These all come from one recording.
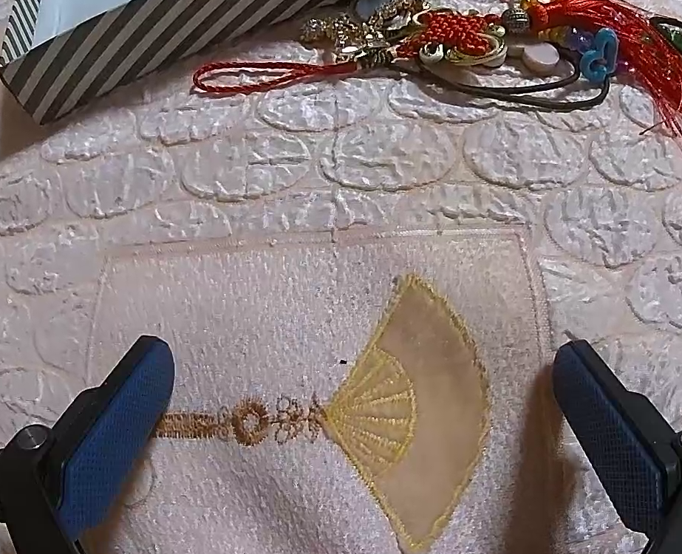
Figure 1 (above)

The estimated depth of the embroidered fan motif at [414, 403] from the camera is 114 mm.
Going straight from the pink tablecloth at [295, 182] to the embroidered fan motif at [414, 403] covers 76 mm.
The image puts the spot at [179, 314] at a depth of 127 mm.
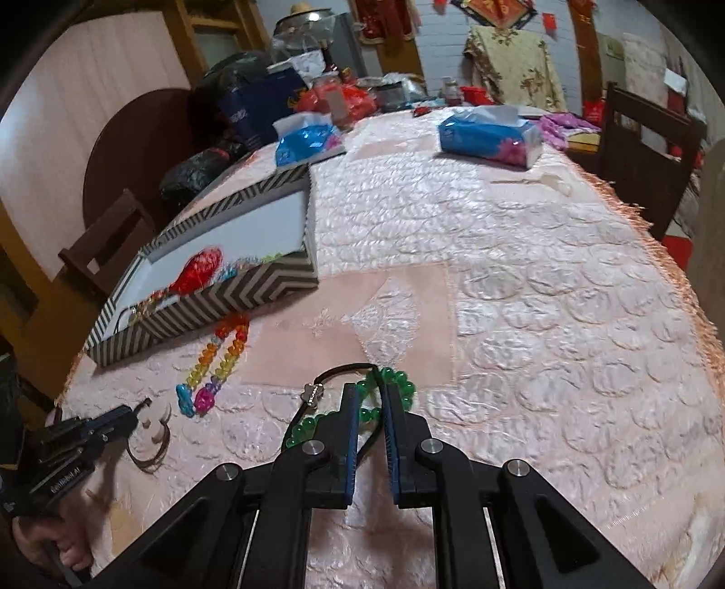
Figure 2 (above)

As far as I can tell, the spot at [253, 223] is 326 mm from the camera.
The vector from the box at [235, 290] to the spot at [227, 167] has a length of 990 mm.
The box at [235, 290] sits 196 mm from the camera.
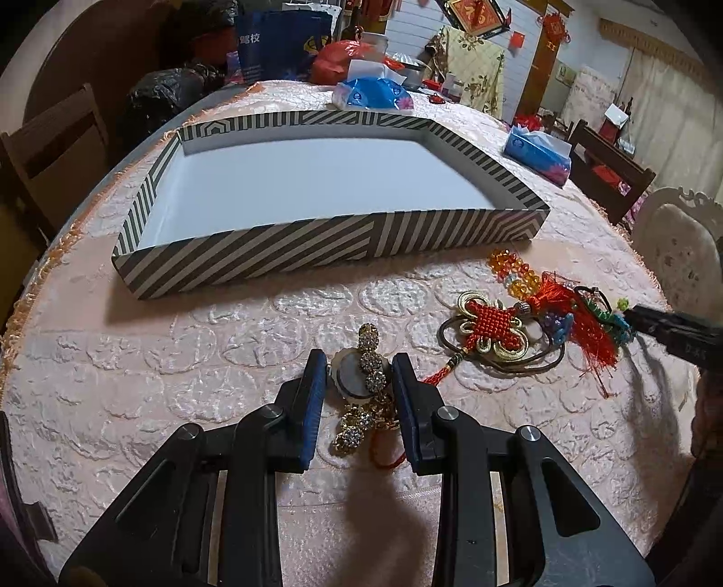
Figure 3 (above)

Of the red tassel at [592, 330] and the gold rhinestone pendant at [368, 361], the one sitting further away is the red tassel.
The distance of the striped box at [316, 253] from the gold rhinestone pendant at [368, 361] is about 69 mm.
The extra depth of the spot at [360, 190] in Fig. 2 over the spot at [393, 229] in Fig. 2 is 74 mm.
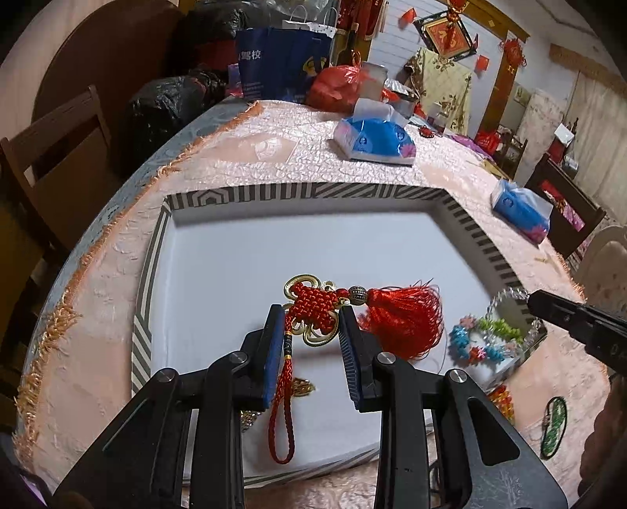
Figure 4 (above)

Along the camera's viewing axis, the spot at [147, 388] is 56 mm out.
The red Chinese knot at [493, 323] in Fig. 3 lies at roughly 143 mm from the camera.
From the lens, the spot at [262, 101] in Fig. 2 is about 633 mm away.
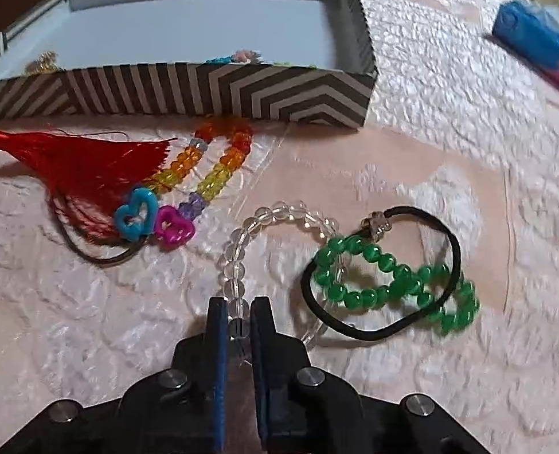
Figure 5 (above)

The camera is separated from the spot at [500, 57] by 284 mm.
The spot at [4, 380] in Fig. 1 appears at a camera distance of 120 mm.
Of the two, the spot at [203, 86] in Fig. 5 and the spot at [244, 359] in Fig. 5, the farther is the spot at [203, 86] in Fig. 5.
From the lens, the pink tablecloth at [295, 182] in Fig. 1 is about 142 mm away.
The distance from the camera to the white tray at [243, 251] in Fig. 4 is 207 mm.
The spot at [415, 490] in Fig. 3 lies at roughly 95 mm from the camera.
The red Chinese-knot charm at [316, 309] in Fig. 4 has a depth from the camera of 127 mm.
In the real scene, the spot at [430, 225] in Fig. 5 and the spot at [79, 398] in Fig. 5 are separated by 165 mm, point to point.
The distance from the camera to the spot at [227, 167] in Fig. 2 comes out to 874 mm.
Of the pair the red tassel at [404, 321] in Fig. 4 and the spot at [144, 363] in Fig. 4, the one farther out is the red tassel at [404, 321] in Fig. 4.
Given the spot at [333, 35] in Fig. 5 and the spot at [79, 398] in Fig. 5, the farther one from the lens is the spot at [333, 35] in Fig. 5.
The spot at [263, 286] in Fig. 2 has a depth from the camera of 200 mm.
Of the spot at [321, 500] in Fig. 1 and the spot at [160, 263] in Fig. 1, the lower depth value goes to the spot at [321, 500] in Fig. 1.
